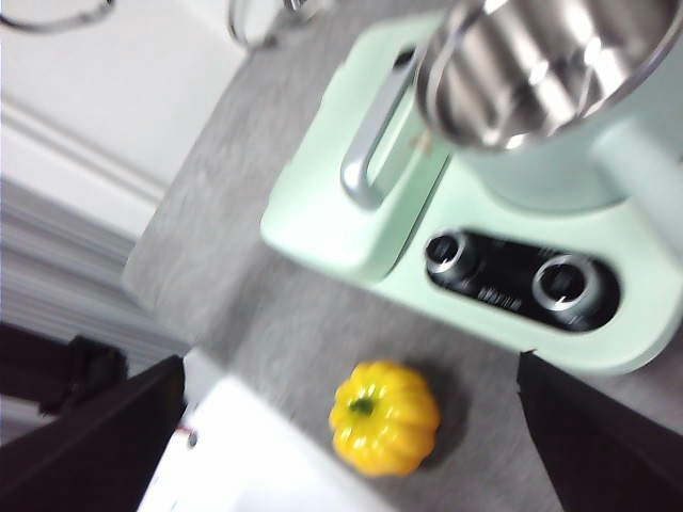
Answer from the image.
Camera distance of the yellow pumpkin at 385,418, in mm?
338
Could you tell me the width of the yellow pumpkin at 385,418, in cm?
8.4
